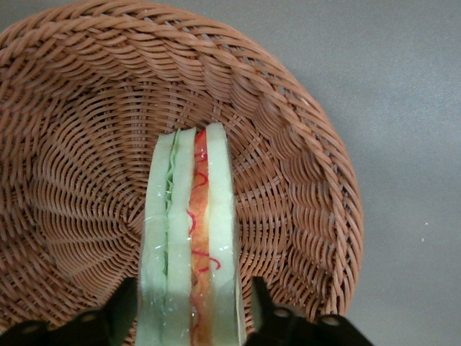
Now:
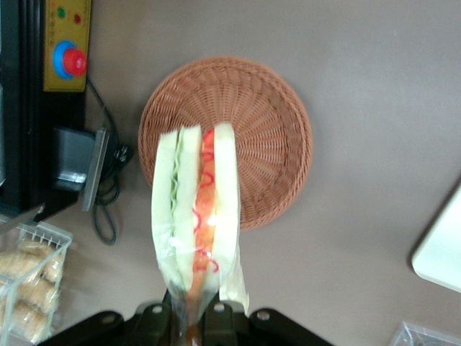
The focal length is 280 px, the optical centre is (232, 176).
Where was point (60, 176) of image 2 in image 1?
out of view
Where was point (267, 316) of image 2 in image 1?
on the gripper
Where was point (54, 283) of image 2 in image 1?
out of view
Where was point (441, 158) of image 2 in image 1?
out of view
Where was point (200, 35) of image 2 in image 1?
out of view
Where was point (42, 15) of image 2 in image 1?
out of view
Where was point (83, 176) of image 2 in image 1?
out of view
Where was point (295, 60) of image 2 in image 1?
[317, 23]
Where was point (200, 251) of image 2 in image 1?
moved
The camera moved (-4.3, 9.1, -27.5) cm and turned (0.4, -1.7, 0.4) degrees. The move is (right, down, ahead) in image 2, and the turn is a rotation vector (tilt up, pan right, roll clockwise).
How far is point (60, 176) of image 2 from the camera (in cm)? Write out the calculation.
In image 1: out of view, so can't triangulate
Depth ≈ 50.7 cm
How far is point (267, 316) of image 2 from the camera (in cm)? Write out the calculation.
In image 1: it moves with the camera, so can't triangulate
Depth ≈ 10.6 cm
